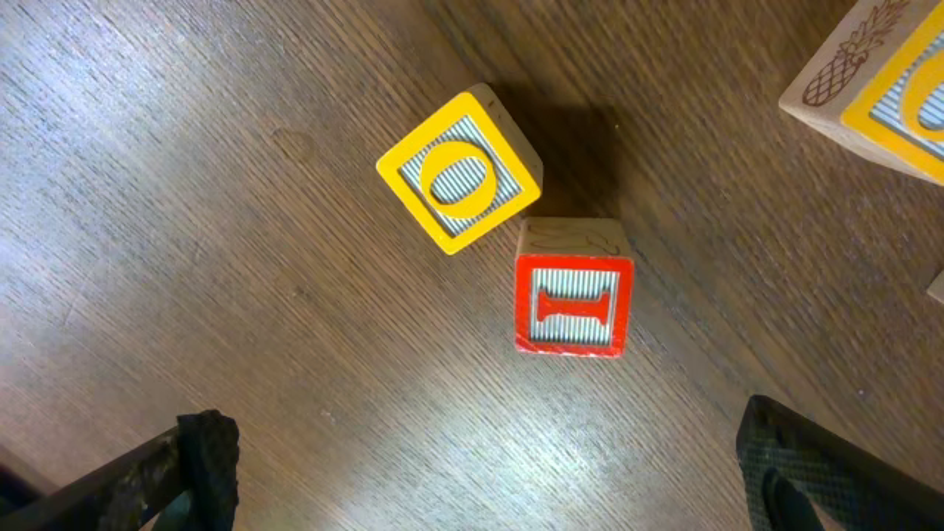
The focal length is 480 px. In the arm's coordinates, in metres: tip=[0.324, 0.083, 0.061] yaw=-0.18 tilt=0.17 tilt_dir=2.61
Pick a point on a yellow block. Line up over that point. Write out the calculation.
Yellow block: pixel (487, 140)
Spot straight below the gripper: (503, 285)
Gap right in the image ≈ -0.002 m
Gap up in the image ≈ 0.052 m
Image right, in the arm's axes = (cos(yaw), sin(yaw)) = (cos(-0.18), sin(-0.18)) = (0.984, -0.179)
Image up, in the arm's axes = (-sin(yaw), cos(yaw)) = (0.179, 0.984)
Move = gap right × image right + gap up × image up = -0.002 × (0.984, -0.179) + 0.052 × (0.179, 0.984) = (0.007, 0.052) m
Target = tip + move = (0.324, 0.083) + (0.007, 0.052) = (0.331, 0.135) m
Length of the move = √(0.007² + 0.052²) = 0.052 m
Already lined up (within 0.02 m)? 0.052 ≥ 0.02, so no
